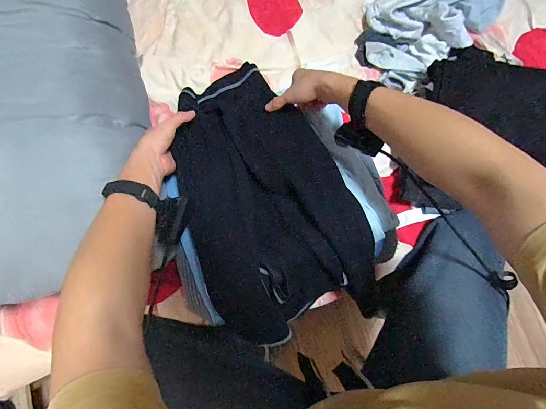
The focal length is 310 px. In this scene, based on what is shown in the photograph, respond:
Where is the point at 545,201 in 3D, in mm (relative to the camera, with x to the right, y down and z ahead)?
(233, -2, 264)

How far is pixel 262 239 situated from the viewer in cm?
56.6

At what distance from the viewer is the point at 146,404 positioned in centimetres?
23.5

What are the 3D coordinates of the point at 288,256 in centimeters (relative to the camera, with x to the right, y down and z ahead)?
(2.8, 9.6, 56.0)

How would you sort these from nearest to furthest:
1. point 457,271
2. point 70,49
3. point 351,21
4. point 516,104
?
point 70,49
point 457,271
point 516,104
point 351,21

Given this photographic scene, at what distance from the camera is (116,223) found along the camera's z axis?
1.137ft

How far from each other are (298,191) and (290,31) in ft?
1.384

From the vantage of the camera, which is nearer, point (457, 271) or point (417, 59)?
point (457, 271)

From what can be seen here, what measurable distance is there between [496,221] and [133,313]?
360 mm

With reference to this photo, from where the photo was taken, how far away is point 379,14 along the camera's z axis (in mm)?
690

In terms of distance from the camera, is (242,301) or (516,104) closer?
(242,301)

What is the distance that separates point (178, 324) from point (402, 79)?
2.209 feet

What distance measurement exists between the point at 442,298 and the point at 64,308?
565 millimetres

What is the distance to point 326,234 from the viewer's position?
53.6 centimetres

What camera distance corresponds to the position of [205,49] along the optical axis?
0.717m

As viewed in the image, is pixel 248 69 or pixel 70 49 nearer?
pixel 70 49

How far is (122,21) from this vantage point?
57.1 cm

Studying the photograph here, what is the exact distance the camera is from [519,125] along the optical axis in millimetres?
657

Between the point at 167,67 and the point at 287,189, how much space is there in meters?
0.404

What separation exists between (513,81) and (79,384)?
0.888 meters

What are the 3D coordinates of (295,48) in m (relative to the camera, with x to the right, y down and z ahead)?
(0.052, -0.364, 0.716)

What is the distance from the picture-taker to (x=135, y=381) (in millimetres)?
244

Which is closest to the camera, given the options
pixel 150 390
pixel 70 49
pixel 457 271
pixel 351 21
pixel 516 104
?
pixel 150 390
